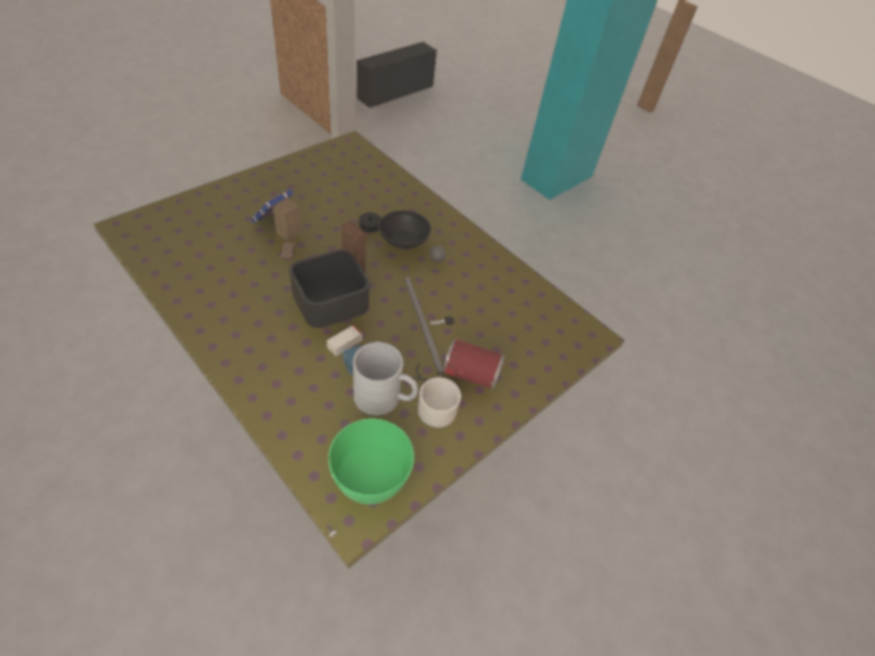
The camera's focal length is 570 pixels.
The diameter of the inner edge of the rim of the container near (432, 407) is 72 mm.
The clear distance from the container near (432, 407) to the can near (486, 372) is 35 mm.
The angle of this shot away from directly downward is 40°.
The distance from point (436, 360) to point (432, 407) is 116 mm.
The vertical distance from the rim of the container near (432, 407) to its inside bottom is 51 mm.
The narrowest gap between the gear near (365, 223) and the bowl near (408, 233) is 16 mm.
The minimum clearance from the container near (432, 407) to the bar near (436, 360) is 49 mm.
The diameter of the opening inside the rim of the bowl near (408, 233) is 125 mm.
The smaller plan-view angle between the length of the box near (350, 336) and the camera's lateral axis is 43°.
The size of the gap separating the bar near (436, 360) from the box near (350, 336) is 136 mm.
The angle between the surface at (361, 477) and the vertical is 90°.
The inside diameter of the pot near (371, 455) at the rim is 142 mm.
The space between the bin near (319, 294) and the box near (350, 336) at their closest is 38 mm.
